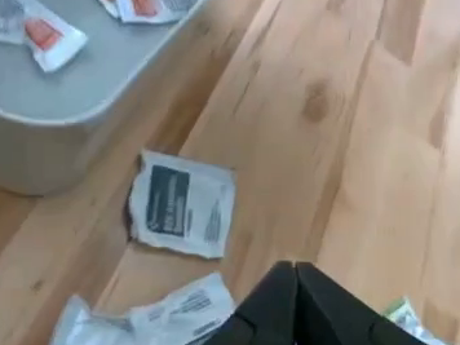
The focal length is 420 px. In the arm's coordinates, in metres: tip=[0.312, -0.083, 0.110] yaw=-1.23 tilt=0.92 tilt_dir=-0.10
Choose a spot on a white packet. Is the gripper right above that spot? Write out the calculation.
White packet: at (182, 193)
Where the gripper would land: (169, 341)
Error right in the image ≈ 0.000 m
Error up in the image ≈ 0.074 m
Image right, in the arm's axes = (cos(yaw), sin(yaw)) = (cos(-1.23), sin(-1.23)) = (0.334, -0.942)
Image up, in the arm's axes = (-sin(yaw), cos(yaw)) = (0.942, 0.334)
Move = error right × image right + error up × image up = 0.000 × (0.334, -0.942) + 0.074 × (0.942, 0.334) = (0.070, 0.025) m
Target = tip + move = (0.312, -0.083) + (0.070, 0.025) = (0.382, -0.058) m
Length of the move = √(0.070² + 0.025²) = 0.074 m
Lined up (within 0.02 m)? 0.074 ≥ 0.02, so no
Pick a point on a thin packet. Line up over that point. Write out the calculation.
Thin packet: at (156, 1)
Where the gripper would land: (169, 341)
Error right in the image ≈ -0.031 m
Error up in the image ≈ 0.187 m
Image right, in the arm's axes = (cos(yaw), sin(yaw)) = (cos(-1.23), sin(-1.23)) = (0.334, -0.942)
Image up, in the arm's axes = (-sin(yaw), cos(yaw)) = (0.942, 0.334)
Move = error right × image right + error up × image up = -0.031 × (0.334, -0.942) + 0.187 × (0.942, 0.334) = (0.166, 0.092) m
Target = tip + move = (0.312, -0.083) + (0.166, 0.092) = (0.478, 0.009) m
Length of the move = √(0.166² + 0.092²) = 0.190 m
Lined up already (within 0.02 m)? 0.190 ≥ 0.02, so no
